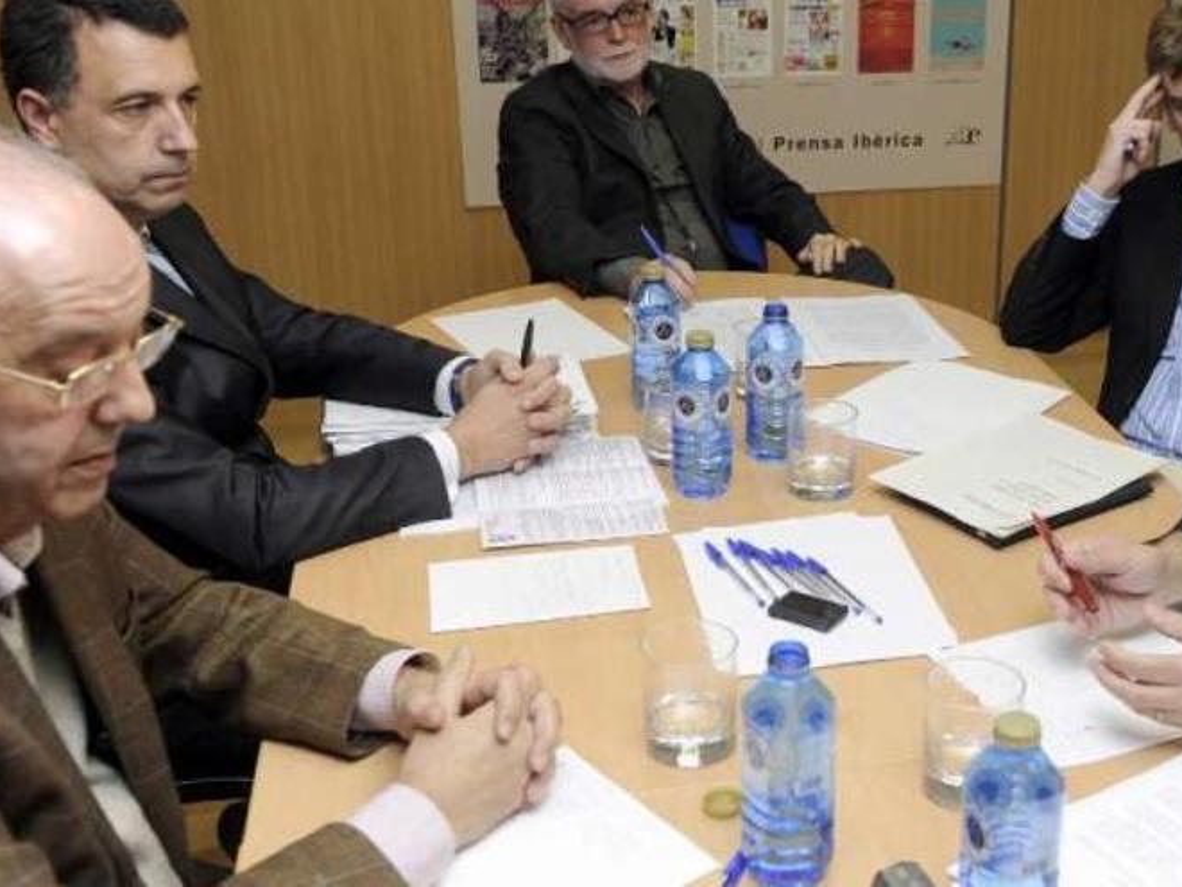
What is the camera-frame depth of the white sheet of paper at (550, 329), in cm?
273.4
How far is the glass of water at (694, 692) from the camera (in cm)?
148.1
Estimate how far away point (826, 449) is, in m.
2.10
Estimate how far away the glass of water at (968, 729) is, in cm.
141.1
